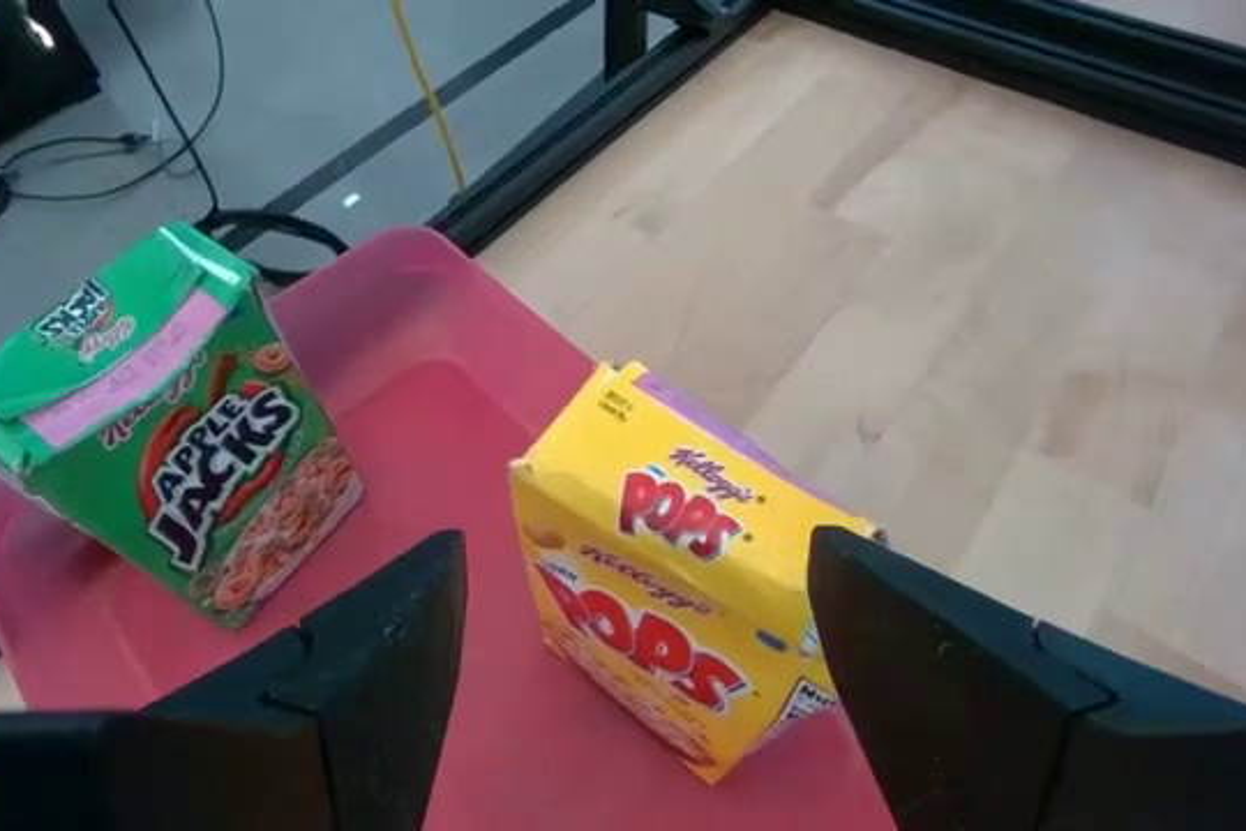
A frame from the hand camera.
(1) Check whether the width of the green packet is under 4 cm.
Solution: no
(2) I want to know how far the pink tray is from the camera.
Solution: The depth of the pink tray is 32.5 cm.
